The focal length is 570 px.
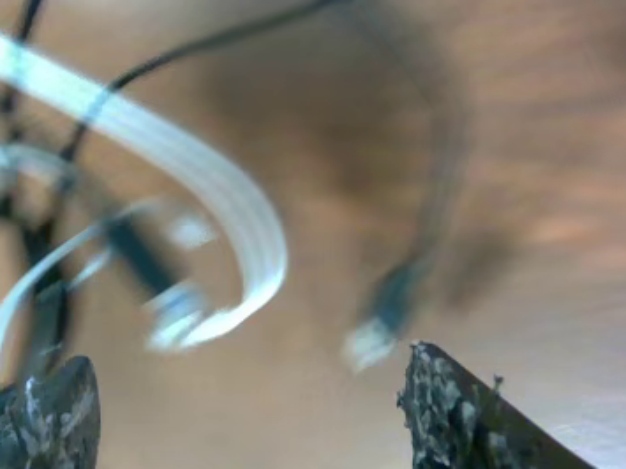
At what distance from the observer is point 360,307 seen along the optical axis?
255 millimetres

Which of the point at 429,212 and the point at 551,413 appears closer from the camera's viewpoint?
the point at 551,413

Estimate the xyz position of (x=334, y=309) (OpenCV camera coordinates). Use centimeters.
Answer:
(0.9, 3.3, 26.4)

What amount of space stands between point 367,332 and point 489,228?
6.7 centimetres

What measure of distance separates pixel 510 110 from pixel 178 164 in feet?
0.705

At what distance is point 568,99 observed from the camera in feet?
0.690

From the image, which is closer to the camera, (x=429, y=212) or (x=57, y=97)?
(x=429, y=212)

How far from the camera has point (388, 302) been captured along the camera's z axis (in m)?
0.246

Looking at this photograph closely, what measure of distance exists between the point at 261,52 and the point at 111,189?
17.2cm

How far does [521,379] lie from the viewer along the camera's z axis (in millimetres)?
207

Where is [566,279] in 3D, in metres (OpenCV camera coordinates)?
(0.083, 0.014, 0.202)

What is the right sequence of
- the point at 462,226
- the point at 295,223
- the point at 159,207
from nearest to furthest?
the point at 462,226
the point at 295,223
the point at 159,207

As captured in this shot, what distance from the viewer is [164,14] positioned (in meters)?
0.410

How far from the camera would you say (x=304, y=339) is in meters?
0.272

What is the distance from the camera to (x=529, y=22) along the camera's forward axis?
0.734ft

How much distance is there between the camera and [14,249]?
0.539m

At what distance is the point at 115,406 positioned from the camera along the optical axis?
37.0 centimetres

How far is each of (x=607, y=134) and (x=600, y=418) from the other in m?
0.090

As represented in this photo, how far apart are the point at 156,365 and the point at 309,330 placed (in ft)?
0.412

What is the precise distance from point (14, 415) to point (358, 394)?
0.632ft

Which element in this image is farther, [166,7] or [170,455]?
[166,7]

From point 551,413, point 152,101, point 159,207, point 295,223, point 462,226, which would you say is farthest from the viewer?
point 152,101

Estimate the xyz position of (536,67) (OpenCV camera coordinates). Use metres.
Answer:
(0.082, -0.062, 0.219)
